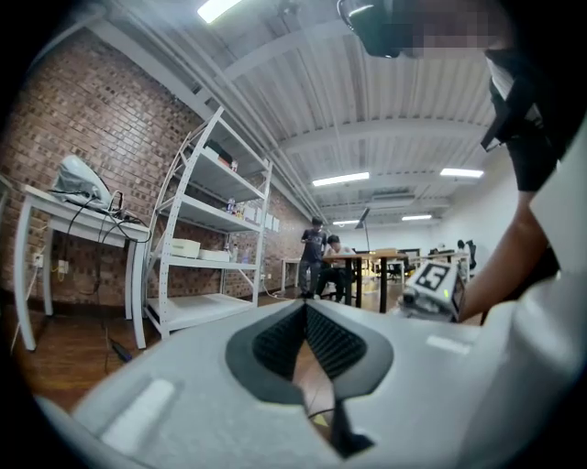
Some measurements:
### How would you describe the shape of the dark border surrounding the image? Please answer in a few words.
Rounded, as from a fisheye lens

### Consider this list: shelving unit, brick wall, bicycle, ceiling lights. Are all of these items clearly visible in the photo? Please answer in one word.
No

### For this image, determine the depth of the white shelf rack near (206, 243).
1.4m

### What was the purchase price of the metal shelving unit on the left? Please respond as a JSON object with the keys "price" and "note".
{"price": null, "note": "The price cannot be determined from the photo."}

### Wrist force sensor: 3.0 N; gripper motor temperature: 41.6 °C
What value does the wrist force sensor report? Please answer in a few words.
3.0 N

